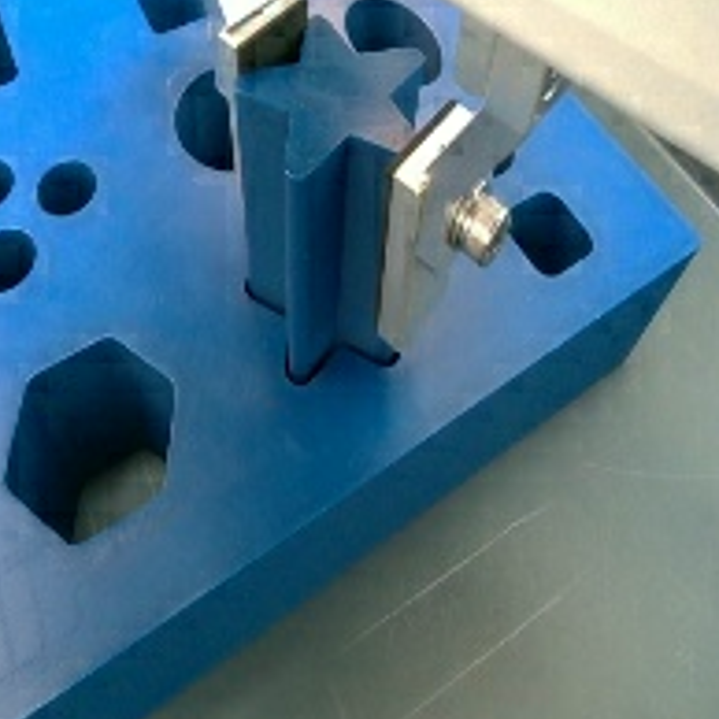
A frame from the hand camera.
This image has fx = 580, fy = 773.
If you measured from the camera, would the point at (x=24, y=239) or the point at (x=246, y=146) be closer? The point at (x=246, y=146) is closer to the camera.
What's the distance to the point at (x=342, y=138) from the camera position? Roughly 4.5 inches from the viewpoint.
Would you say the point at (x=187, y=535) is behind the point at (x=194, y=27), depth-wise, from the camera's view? no
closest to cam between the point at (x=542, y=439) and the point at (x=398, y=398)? The point at (x=398, y=398) is nearer the lens.
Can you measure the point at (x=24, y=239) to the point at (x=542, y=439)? It's about 7.0 inches.
